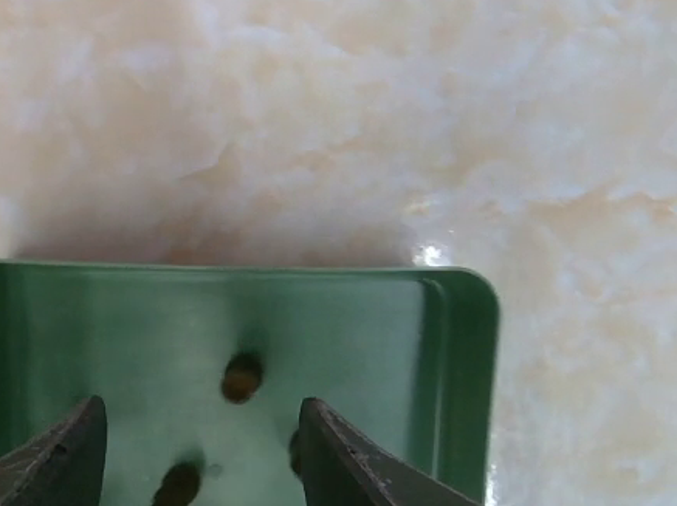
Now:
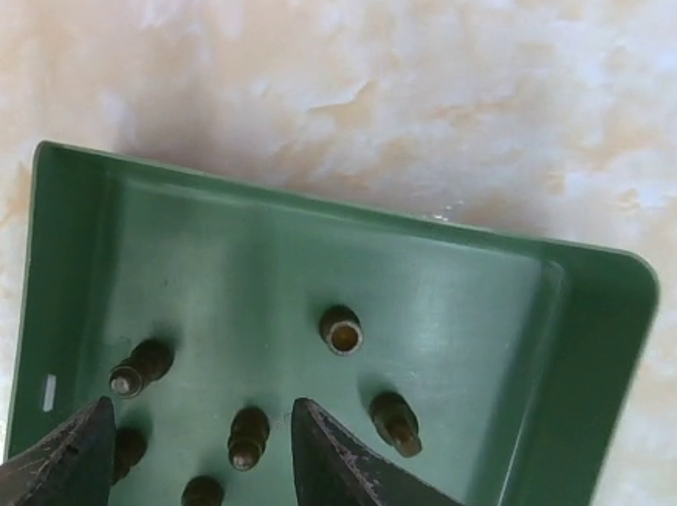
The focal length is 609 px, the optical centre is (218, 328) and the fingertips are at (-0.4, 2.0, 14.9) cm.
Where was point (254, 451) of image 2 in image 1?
out of view
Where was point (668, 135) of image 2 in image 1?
[513, 144]
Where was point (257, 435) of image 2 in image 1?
[183, 491]
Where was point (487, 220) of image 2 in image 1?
[361, 252]
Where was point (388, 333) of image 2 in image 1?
[291, 374]
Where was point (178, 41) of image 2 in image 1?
[50, 139]
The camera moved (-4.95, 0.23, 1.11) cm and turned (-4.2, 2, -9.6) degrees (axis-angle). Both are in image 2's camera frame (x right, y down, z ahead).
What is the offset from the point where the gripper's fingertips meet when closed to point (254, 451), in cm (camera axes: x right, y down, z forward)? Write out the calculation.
In image 1: out of view, so can't triangulate
Depth by eye ≈ 22.7 cm
Right of the camera = (x - centre x) · depth / focal length = (254 - 218) · 22.7 / 609 = 1.3 cm
Down from the camera = (y - centre y) · depth / focal length = (451 - 328) · 22.7 / 609 = 4.6 cm
Offset = (right, down, depth) - fingertips = (1.3, 4.6, 22.7) - (-0.4, 2.0, 14.9) = (1.7, 2.6, 7.8) cm
Between the fingers? no
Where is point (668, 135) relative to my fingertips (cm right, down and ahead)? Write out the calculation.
In image 1: (513, 144)
Lens distortion: small
Without the rotation = (513, 144) rotated by (4.2, -2, 9.6) degrees = (524, 149)
Disparity in x = 524 - 668 = -144 px
Pixels from centre = 524 - 218 = 306 px
Depth = (focal length · move right - pixels from centre · move ahead) / disparity = (609 · (-4.95) - 306 · 1.11) / (-144) = (-3014.55 - 339.66) / (-144) = -3354.21 / (-144) = 23.3 cm
Right of the camera ≈ 17.5 cm
Down from the camera ≈ -7.5 cm
Offset = (right, down, depth) - fingertips = (17.5, -7.5, 23.3) - (-0.4, 2.0, 14.9) = (17.9, -9.5, 8.4) cm
Between the fingers? no
